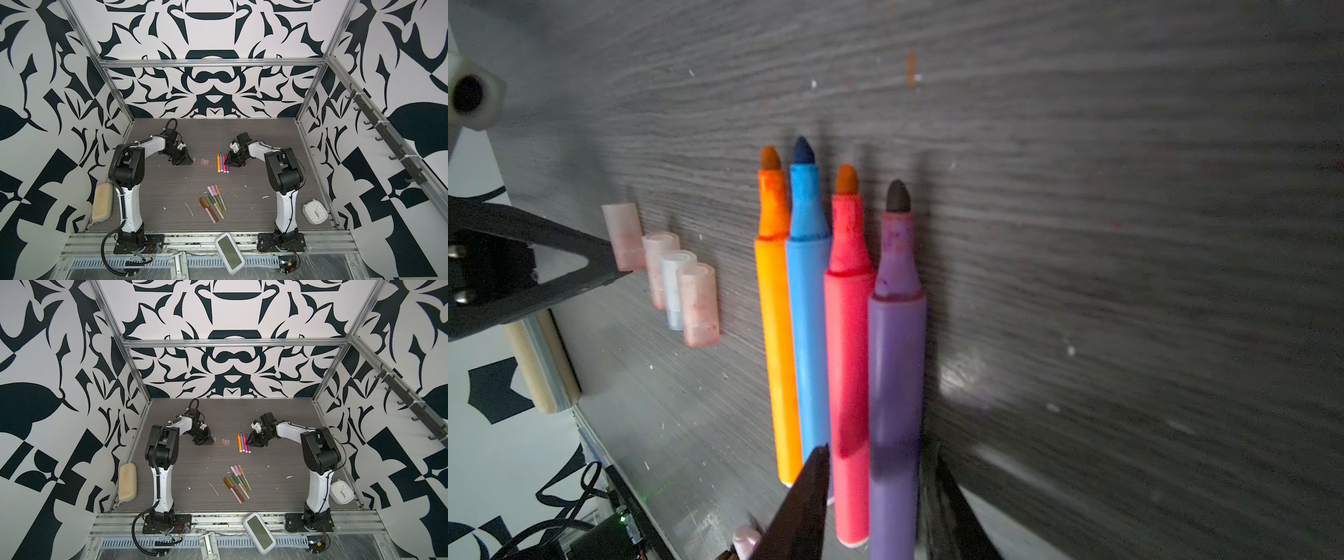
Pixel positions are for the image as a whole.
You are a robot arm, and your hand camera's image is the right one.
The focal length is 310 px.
**Question:** How far forward along the gripper's axis does the orange marker pen at (777, 339) sit relative to the gripper's fingertips? Report lengths in centimetres.
**Answer:** 2.6

**Question:** How far forward along the gripper's axis does the pink-red marker pen at (848, 363) sit relative to the gripper's fingertips? Report lengths in centimetres.
**Answer:** 0.9

**Question:** How far forward along the gripper's axis does the blue marker pen at (806, 316) sit relative to the gripper's fingertips? Report lengths in centimetres.
**Answer:** 1.9

